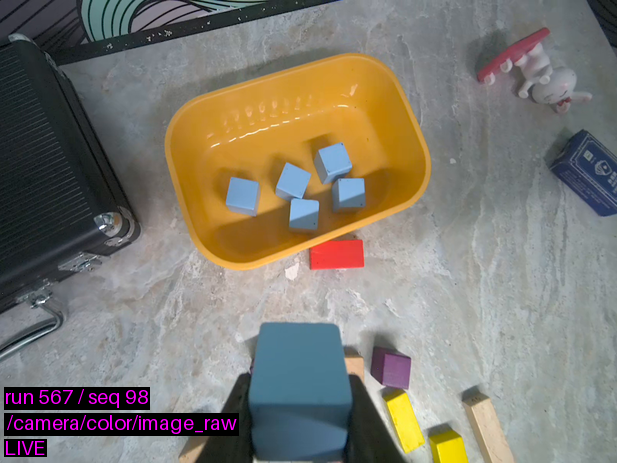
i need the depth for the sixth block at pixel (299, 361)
The range from the camera to the sixth block at pixel (299, 361) is 90 millimeters.
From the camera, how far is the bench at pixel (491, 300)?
Looking through the camera, the bench at pixel (491, 300) is about 324 millimeters away.
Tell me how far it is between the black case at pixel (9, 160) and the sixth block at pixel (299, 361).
distance from the black case at pixel (9, 160) to the sixth block at pixel (299, 361) is roughly 307 millimeters
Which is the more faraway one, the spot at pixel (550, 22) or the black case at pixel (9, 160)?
Of the spot at pixel (550, 22) and the black case at pixel (9, 160), the more distant from the viewpoint is the spot at pixel (550, 22).
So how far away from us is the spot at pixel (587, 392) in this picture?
From the viewpoint of this photo, the spot at pixel (587, 392) is 320 millimeters away.
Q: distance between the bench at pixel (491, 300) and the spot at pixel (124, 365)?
The direct distance between the bench at pixel (491, 300) and the spot at pixel (124, 365) works out to 420 millimeters.
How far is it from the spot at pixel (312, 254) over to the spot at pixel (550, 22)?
The spot at pixel (312, 254) and the spot at pixel (550, 22) are 489 millimeters apart.
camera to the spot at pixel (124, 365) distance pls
The spot at pixel (124, 365) appears at a camera distance of 257 millimeters.
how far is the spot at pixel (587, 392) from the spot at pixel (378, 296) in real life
The direct distance between the spot at pixel (378, 296) and the spot at pixel (587, 392) works out to 271 millimeters.
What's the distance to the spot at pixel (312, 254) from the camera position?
The depth at the spot at pixel (312, 254) is 289 millimeters.
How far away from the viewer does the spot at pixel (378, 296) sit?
Seen from the camera, the spot at pixel (378, 296) lies at a depth of 305 millimeters.
